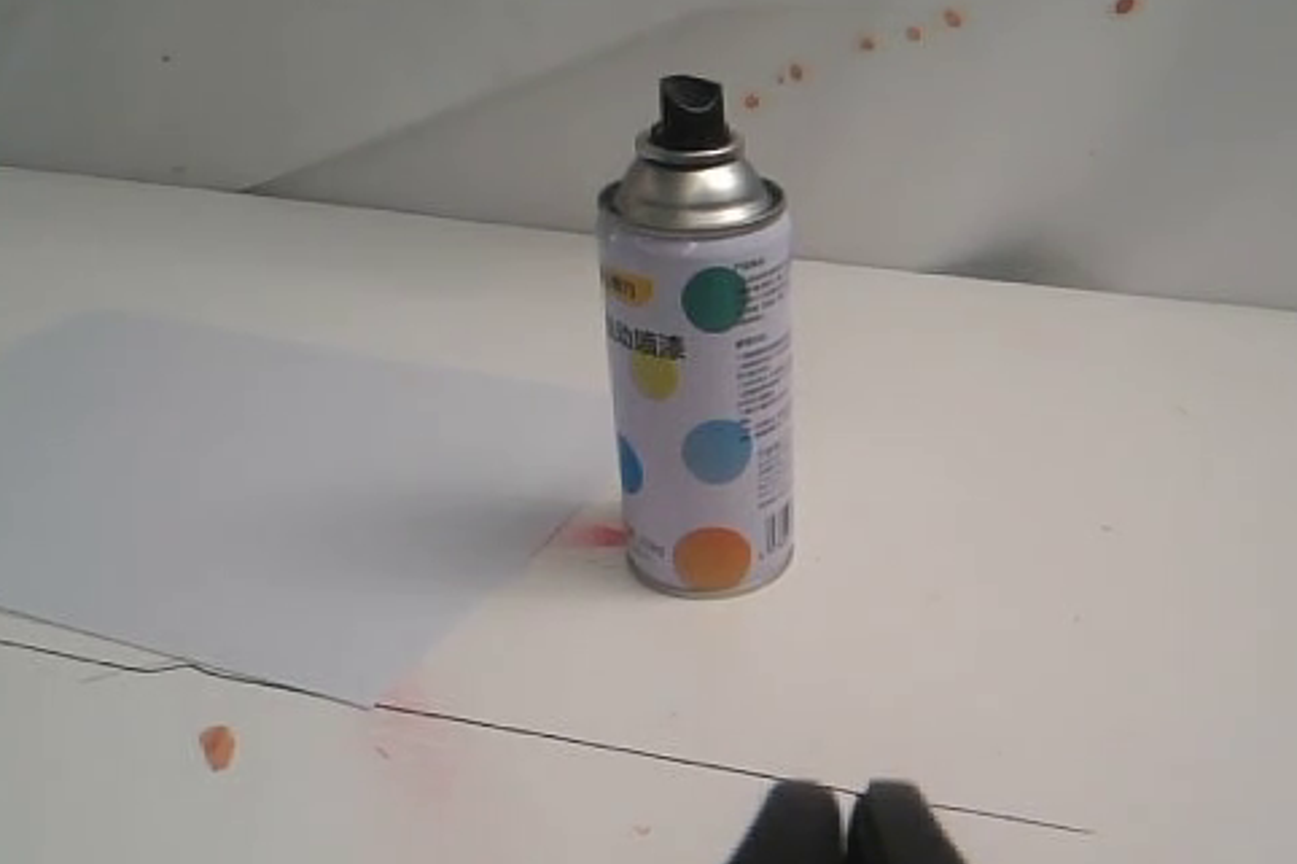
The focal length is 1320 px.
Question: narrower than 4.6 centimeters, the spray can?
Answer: No

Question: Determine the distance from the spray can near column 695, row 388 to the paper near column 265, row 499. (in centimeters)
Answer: 20.3 centimeters

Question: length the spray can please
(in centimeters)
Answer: 16.8 centimeters

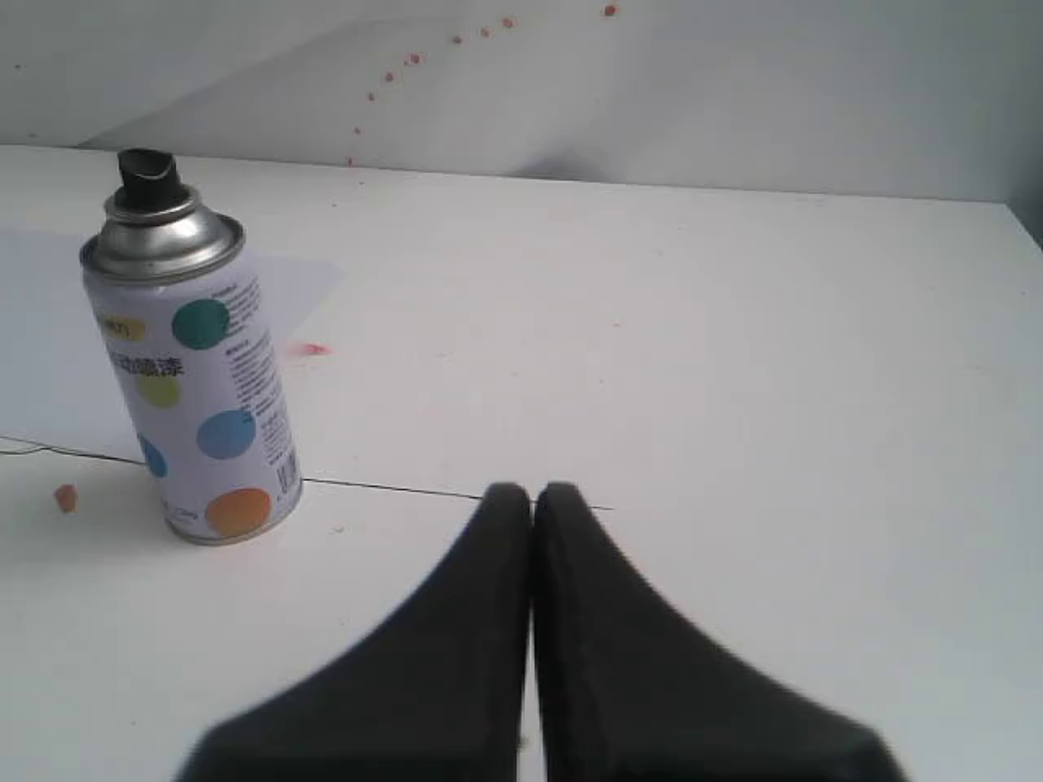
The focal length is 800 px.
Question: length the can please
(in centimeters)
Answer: 17.0 centimeters

